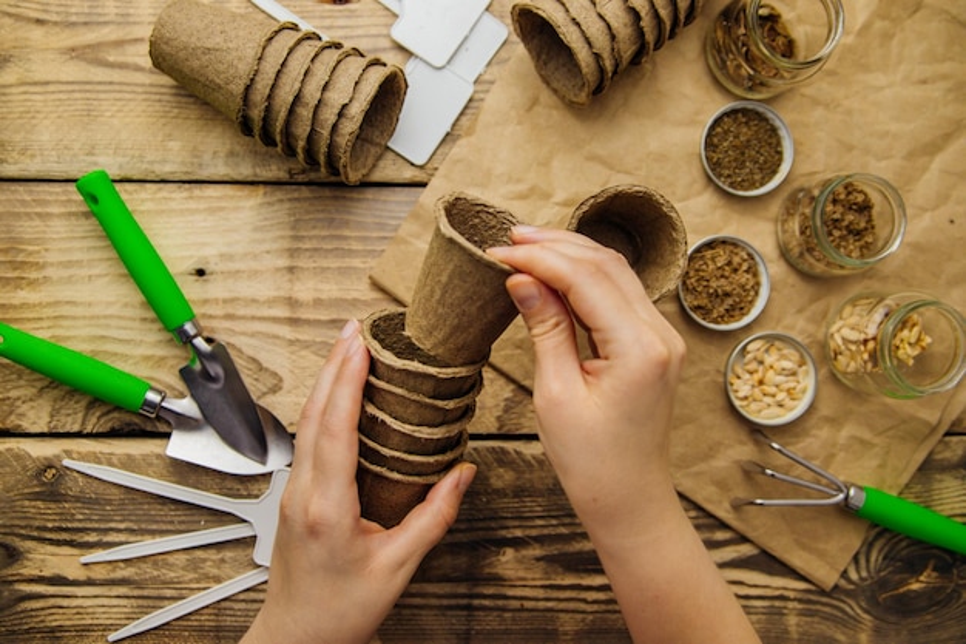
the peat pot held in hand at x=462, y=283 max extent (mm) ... 79
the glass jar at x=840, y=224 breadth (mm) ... 56
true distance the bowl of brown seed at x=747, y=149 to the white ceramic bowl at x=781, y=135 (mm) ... 21
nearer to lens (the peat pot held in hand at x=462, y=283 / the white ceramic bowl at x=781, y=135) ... peat pot held in hand
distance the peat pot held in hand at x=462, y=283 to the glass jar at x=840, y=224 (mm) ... 242
